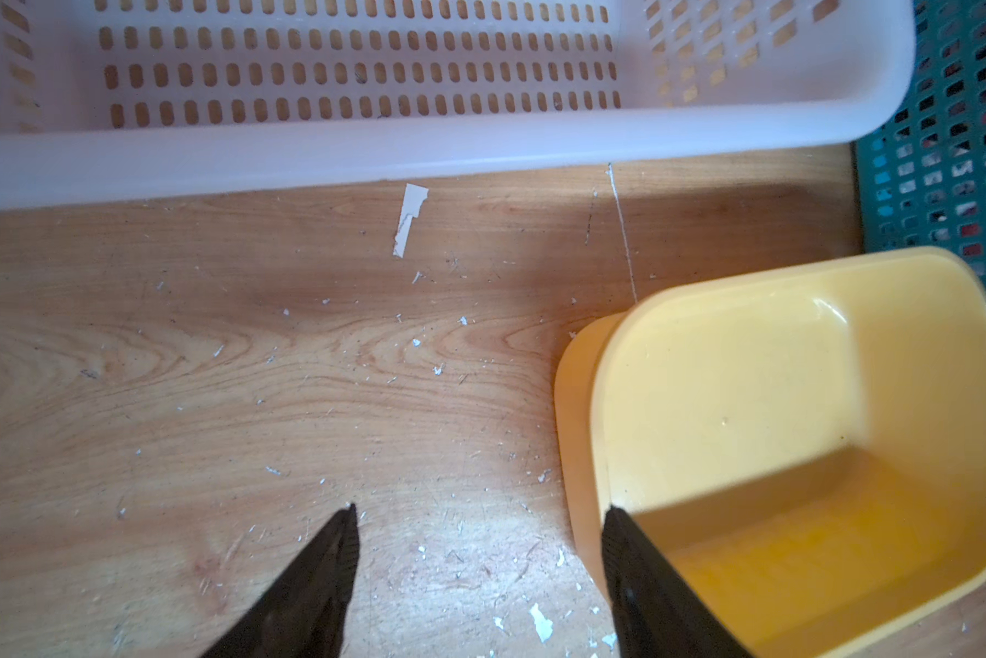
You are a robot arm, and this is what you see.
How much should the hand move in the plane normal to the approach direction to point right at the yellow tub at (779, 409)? Move 0.193 metres right and 0.069 metres down.
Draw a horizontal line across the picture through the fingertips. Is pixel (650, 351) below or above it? Pixel (650, 351) appears above the fingertips in the picture.
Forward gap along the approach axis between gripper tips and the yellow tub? 0.124 metres from the fingertips.
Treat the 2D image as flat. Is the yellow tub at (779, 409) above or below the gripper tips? In the 2D image, the yellow tub at (779, 409) is above the gripper tips.
